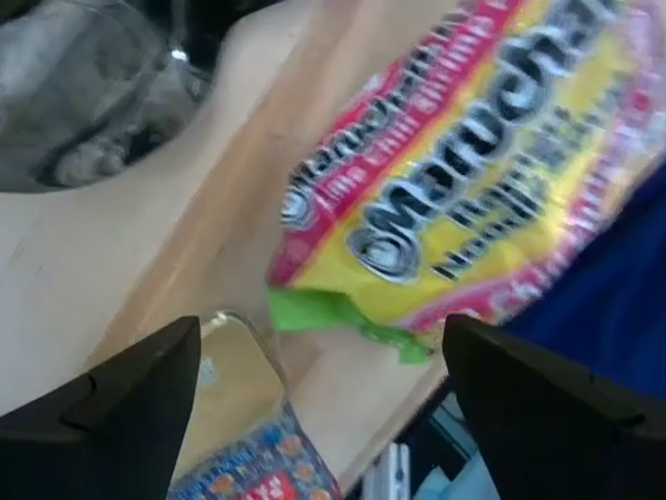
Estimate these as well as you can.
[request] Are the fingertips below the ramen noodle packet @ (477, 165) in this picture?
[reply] yes
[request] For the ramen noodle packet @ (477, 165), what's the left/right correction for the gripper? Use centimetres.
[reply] 3.6cm to the right
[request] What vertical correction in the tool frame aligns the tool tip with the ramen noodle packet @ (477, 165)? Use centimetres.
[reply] 3.9cm up
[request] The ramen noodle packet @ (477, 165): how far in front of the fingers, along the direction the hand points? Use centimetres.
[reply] 1.1cm
